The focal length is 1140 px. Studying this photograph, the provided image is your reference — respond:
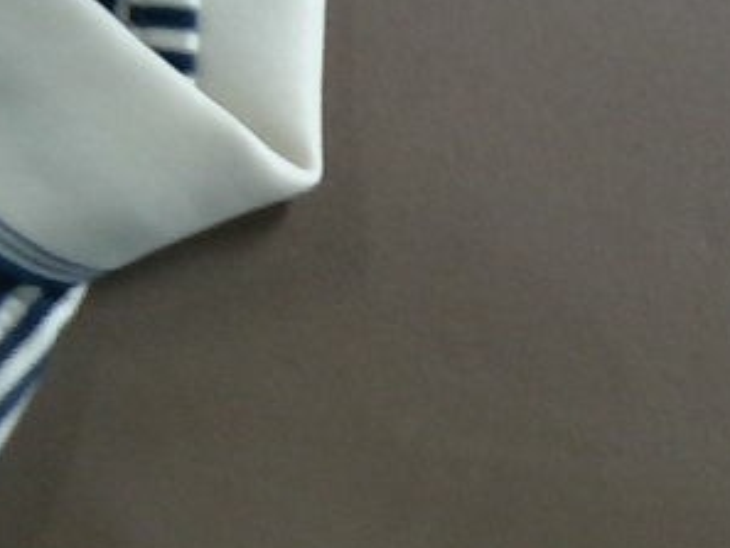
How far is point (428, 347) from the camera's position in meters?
0.197

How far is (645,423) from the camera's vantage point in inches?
8.07

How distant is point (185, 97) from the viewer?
0.173 m

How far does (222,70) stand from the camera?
17.9 cm

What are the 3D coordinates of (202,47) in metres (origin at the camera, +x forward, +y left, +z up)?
(0.178, 0.024, 0.034)

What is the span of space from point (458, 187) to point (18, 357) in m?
0.076

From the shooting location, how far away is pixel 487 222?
198mm

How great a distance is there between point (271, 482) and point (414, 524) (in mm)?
26

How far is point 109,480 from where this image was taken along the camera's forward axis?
0.186 metres

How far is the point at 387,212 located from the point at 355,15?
0.109 ft

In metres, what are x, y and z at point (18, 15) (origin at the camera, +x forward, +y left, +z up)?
(0.173, 0.050, 0.037)

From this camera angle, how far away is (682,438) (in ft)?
0.677

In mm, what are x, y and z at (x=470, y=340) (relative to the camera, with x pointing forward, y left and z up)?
(198, -19, -12)

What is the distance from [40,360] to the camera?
0.586ft

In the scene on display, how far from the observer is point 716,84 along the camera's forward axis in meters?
0.207

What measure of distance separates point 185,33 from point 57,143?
0.025 meters

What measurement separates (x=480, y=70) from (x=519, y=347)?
0.049 metres
